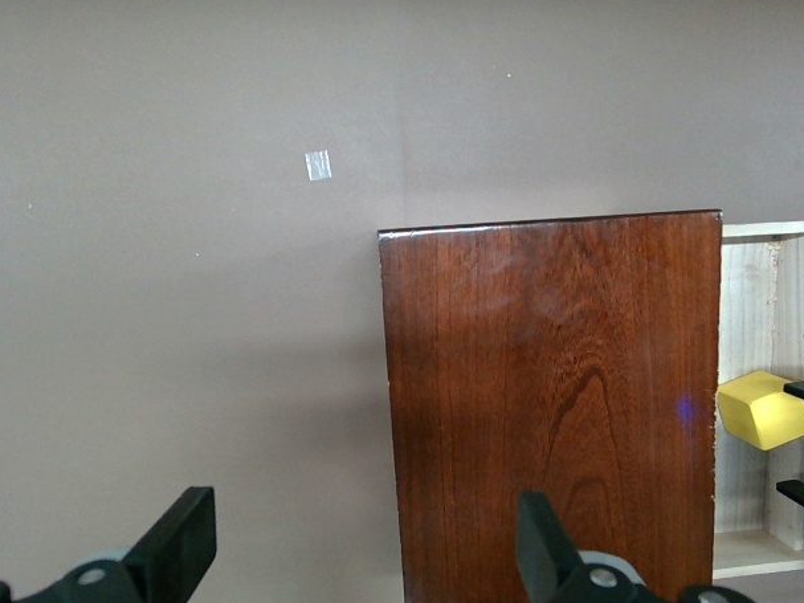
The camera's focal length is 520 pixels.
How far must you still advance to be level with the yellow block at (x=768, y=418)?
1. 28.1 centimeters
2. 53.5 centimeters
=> 1
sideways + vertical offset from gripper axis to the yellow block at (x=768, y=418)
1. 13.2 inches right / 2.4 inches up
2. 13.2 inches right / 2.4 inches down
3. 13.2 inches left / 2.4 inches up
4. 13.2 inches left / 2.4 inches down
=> 2
